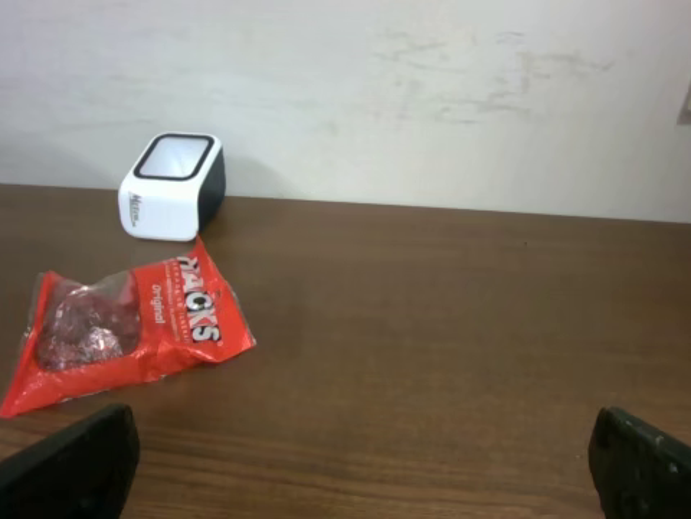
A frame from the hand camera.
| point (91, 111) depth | 618 millimeters |
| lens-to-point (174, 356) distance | 329 millimeters |
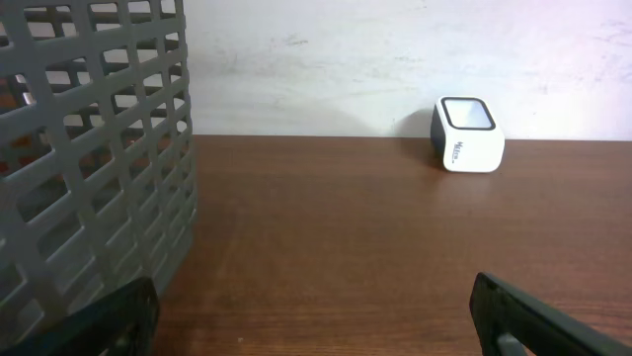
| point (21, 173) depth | 129 millimeters |
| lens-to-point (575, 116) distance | 609 millimeters |
